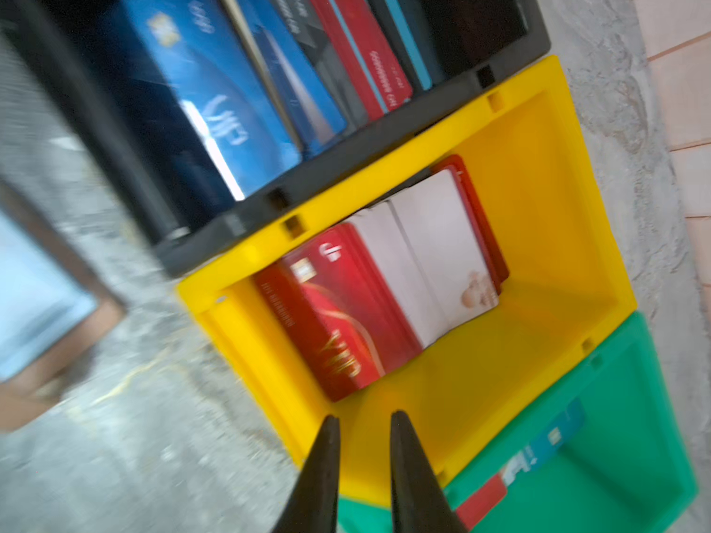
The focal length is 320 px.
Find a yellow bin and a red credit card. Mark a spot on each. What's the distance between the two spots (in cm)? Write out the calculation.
Yellow bin: pixel (473, 381), depth ≈ 15.6 cm
Red credit card: pixel (353, 30), depth ≈ 16.2 cm
Offset in the image plane ≈ 17.6 cm
Depth offset = 16.2 - 15.6 = 0.6 cm
Total distance = √(offset in the image plane² + depth offset²) = √(17.6² + 0.6²) = 17.6 cm
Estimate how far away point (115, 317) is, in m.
0.163
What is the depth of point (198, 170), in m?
0.154
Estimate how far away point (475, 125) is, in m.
0.120
